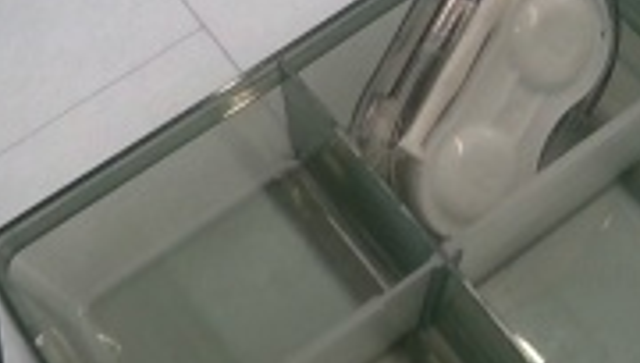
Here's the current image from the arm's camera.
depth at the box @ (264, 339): 16.4 centimeters.
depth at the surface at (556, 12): 15.2 centimeters.
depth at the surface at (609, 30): 15.7 centimeters.
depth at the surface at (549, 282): 16.5 centimeters.
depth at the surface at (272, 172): 17.9 centimeters.
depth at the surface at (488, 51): 14.8 centimeters.
